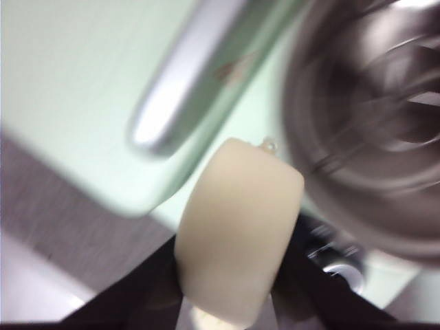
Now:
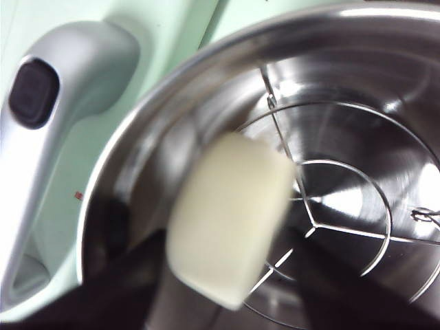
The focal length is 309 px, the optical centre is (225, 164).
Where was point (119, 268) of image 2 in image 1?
on the gripper
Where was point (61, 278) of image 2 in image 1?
[184, 148]
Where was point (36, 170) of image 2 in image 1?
[229, 13]
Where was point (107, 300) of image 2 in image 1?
on the gripper
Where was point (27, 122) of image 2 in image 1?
out of view
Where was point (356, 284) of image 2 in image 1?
on the gripper
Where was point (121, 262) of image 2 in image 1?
on the gripper
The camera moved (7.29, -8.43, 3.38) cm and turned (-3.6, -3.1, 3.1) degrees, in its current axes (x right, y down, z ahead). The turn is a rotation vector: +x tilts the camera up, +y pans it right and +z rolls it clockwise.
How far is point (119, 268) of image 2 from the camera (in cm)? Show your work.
Match in image 1: it moves with the camera, so can't triangulate
Depth by eye ≈ 9.0 cm
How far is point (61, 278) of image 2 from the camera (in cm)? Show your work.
Match in image 1: (184, 148)
Lens distortion: small
With the camera's turn undone = (184, 148) rotated by (3.6, 3.1, -3.1) degrees = (199, 130)
Shift in y = 130 - 278 = -148 px
Pixels from centre = 130 - 164 = -34 px
Depth = (focal length * move down - pixels from centre * move ahead) / shift = (309 * (-8.43) - (-34) * 3.38) / (-148) = (-2604.87 - (-114.92)) / (-148) = -2489.95 / (-148) = 16.8 cm
